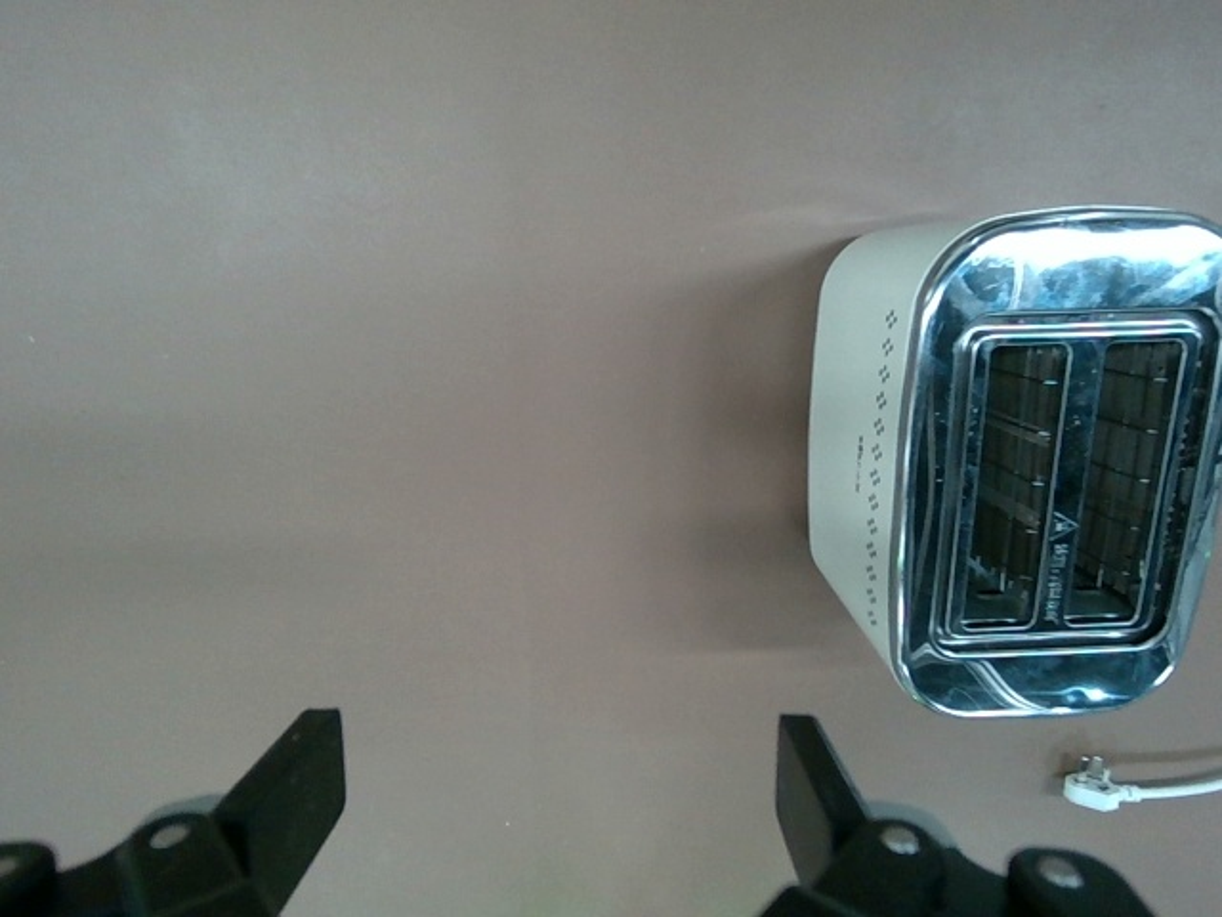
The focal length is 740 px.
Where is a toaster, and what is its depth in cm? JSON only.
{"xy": [1016, 421], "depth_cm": 35.7}
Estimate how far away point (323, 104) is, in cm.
45.7
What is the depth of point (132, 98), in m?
0.454
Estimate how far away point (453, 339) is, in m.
0.495
